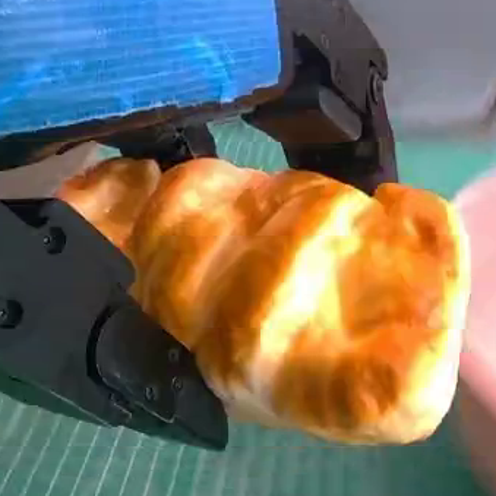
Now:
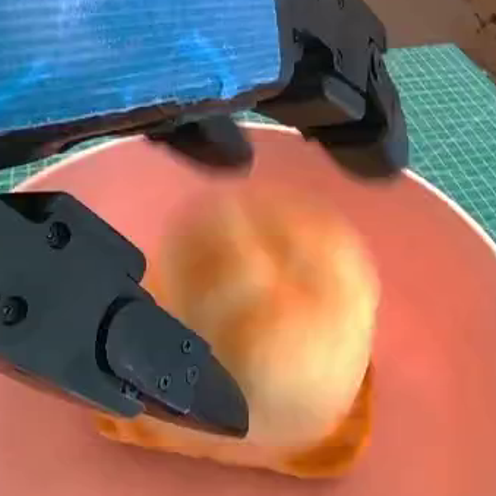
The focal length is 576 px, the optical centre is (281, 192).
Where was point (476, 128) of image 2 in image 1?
out of view
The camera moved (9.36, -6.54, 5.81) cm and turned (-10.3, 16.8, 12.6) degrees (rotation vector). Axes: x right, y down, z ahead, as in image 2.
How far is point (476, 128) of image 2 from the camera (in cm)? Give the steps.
Same point in image 1: out of view, so can't triangulate
Estimated depth ≈ 42.5 cm
